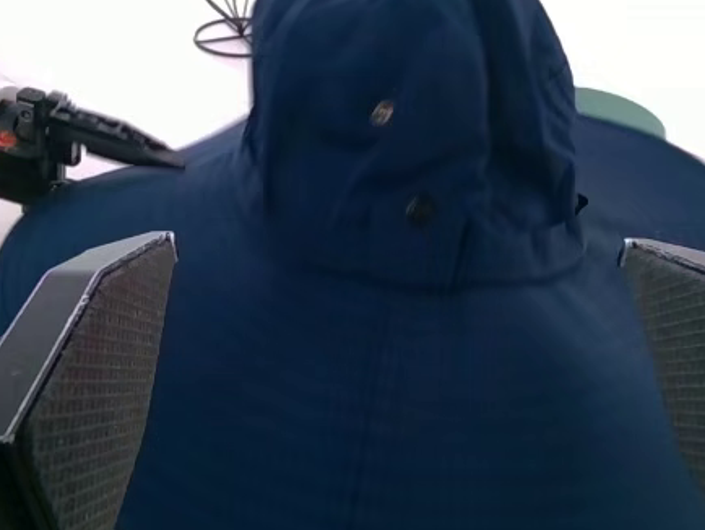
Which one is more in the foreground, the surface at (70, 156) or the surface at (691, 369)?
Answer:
The surface at (691, 369)
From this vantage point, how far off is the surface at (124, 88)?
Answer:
Approximately 67.8 centimetres
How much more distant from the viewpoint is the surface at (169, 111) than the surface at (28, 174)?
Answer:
Approximately 31.2 centimetres
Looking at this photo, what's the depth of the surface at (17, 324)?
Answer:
Approximately 6.9 centimetres
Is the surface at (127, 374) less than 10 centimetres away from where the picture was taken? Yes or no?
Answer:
Yes
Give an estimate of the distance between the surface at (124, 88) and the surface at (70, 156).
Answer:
Approximately 37.0 centimetres
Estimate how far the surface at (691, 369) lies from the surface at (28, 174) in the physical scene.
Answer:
Approximately 33.7 centimetres
